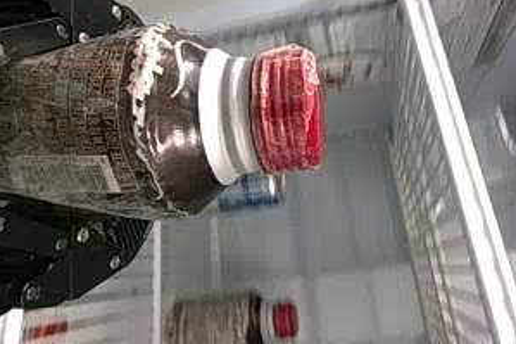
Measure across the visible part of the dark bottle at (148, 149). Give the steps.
Real size ≈ 6.0 cm
Edges: (148, 26), (148, 218)
Size in the image = 218 - 26 = 192 px
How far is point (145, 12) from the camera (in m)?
0.282
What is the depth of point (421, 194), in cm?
36.4
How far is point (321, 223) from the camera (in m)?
0.548
